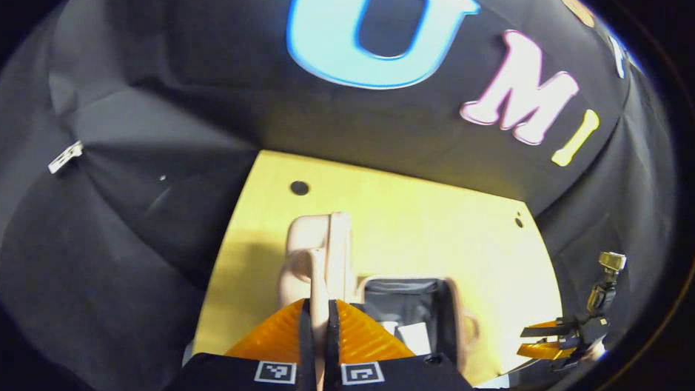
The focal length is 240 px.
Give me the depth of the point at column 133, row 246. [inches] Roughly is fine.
Around 15 inches
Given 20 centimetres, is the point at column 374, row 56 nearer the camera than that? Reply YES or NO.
NO
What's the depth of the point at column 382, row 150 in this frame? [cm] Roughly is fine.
Around 63 centimetres
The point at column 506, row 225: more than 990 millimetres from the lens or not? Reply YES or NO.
NO
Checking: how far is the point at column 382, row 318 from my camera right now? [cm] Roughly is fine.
Around 41 centimetres
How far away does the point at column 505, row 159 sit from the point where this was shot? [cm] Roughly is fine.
Around 63 centimetres
